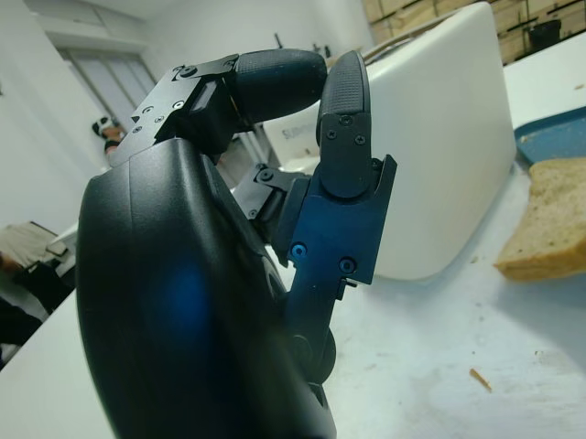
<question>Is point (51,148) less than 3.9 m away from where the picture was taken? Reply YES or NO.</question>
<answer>YES</answer>
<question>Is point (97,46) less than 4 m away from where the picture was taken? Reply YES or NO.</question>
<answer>YES</answer>
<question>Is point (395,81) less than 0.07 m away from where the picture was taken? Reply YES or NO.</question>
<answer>NO</answer>
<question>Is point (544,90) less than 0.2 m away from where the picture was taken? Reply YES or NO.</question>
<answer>NO</answer>
